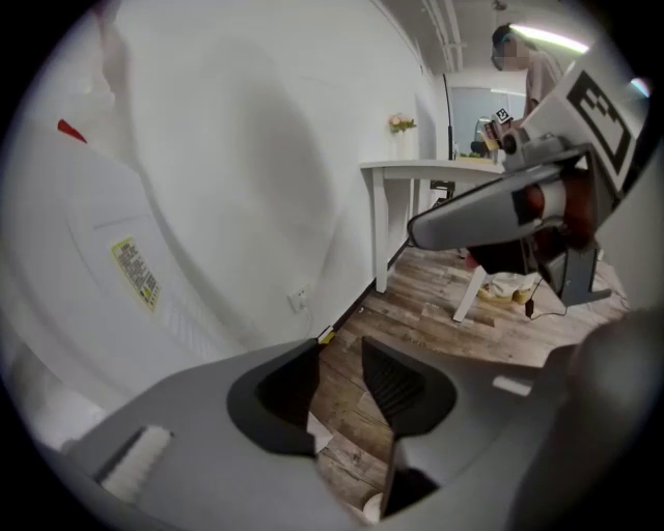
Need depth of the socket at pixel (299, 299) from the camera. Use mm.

About 516 mm.

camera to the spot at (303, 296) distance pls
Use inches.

That's 20.6 in.

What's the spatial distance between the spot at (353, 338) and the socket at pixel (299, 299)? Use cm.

About 40.1 cm apart.

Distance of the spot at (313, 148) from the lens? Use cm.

40.5 cm.

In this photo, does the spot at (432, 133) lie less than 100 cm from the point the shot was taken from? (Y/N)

N

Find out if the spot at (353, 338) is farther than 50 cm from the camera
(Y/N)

Y

